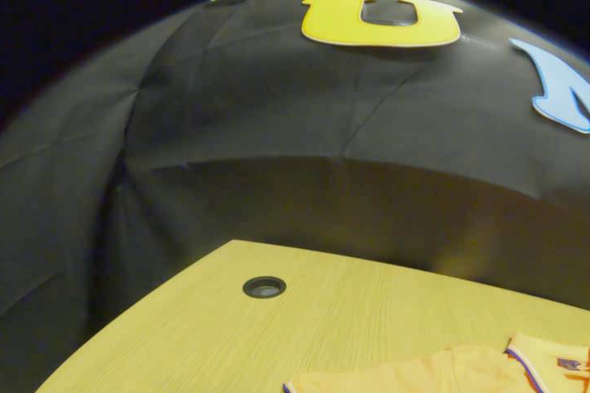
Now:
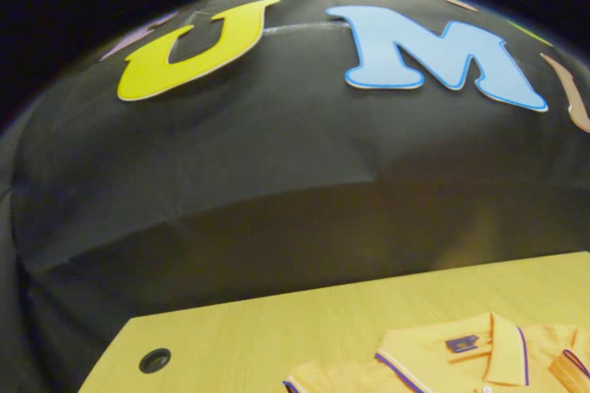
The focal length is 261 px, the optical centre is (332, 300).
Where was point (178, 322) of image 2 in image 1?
[293, 258]
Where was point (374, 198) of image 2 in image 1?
[527, 212]
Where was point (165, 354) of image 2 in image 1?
[278, 284]
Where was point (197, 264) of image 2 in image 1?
[338, 210]
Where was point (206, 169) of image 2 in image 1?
[390, 125]
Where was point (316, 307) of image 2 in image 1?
[448, 291]
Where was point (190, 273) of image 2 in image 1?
[325, 217]
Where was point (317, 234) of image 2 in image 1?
[470, 224]
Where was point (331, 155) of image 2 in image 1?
[507, 160]
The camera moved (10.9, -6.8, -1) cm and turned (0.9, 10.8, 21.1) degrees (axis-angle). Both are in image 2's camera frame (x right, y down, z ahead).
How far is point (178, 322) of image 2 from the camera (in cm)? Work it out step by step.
In image 1: (293, 258)
Lens distortion: too large to triangulate
Depth ~ 39.0 cm
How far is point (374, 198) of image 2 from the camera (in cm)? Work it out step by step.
In image 1: (527, 212)
Lens distortion: too large to triangulate
Depth ~ 37.0 cm
